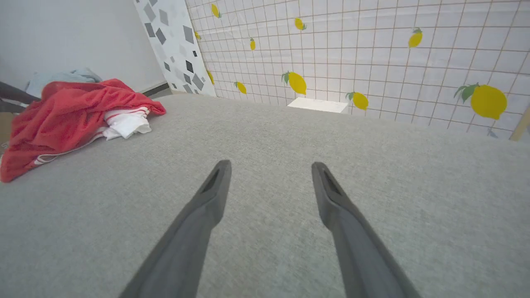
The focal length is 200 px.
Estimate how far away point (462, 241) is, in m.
0.113
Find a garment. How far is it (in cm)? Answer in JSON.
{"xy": [62, 111], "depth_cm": 26.3}
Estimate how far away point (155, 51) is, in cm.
135.7
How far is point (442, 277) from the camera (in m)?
0.100
